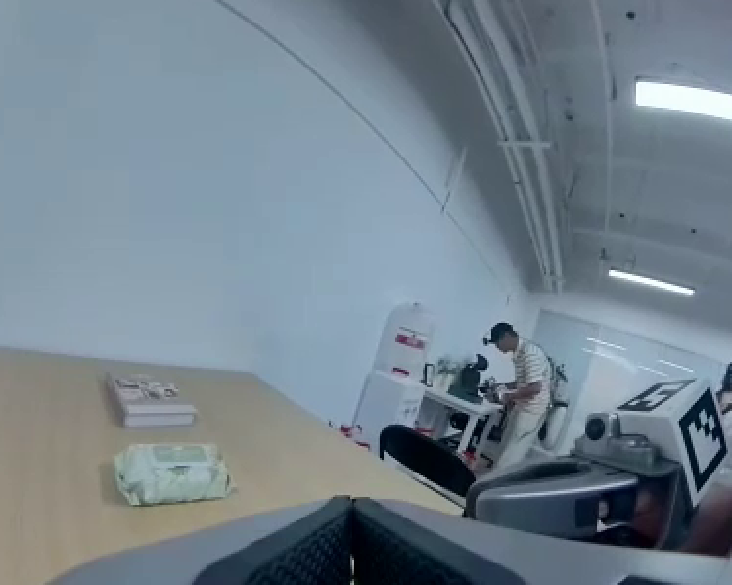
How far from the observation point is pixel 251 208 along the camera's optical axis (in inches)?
45.68

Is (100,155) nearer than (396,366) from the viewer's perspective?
Yes

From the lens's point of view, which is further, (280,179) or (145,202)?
(280,179)

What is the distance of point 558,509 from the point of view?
0.124 m

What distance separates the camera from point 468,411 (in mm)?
2112

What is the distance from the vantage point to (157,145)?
2.808 ft

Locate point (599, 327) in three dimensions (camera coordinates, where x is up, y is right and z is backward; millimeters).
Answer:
(-426, 3848, -4188)

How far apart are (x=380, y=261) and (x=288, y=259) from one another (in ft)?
2.137

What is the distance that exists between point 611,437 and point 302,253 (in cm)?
133.0

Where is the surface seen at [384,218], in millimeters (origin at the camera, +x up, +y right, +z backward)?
(446, 111, -1786)

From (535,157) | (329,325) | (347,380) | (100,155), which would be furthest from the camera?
(535,157)

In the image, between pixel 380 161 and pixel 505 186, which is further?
pixel 505 186

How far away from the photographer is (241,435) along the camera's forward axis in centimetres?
62.9

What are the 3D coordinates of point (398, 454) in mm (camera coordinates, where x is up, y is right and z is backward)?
(-649, 138, -1070)

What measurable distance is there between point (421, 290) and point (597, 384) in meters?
3.965

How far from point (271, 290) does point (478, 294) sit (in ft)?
7.960

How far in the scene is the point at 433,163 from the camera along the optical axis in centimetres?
212.0

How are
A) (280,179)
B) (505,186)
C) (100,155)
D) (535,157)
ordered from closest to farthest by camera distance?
(100,155), (280,179), (535,157), (505,186)

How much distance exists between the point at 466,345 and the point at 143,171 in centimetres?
303.9

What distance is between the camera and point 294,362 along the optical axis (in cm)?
140.2

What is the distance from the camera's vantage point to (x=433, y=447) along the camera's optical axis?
97.0cm

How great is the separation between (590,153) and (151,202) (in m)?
4.158

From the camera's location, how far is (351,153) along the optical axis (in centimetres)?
152.6
